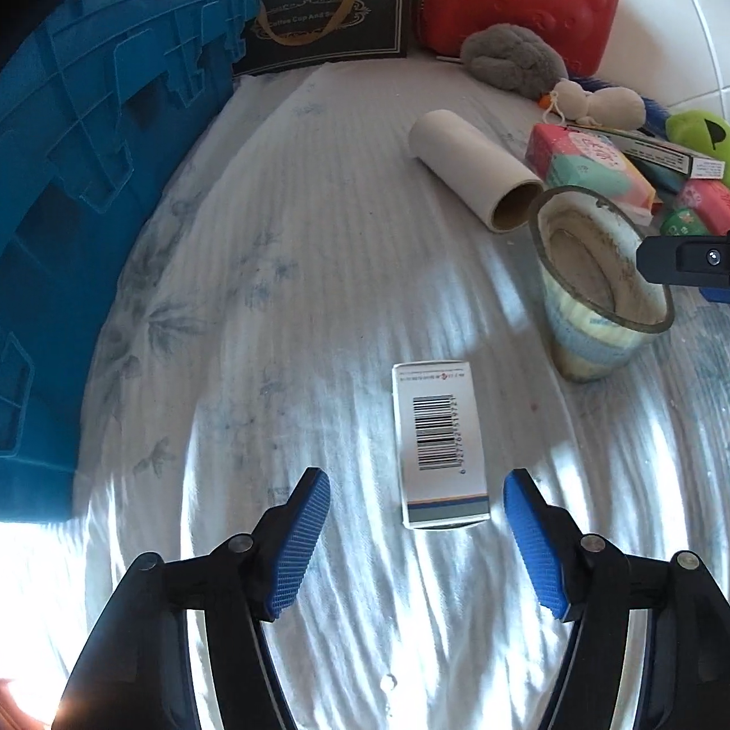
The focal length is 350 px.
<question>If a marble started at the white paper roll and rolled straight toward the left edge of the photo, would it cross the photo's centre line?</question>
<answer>yes</answer>
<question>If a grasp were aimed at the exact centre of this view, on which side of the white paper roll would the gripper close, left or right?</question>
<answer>left</answer>
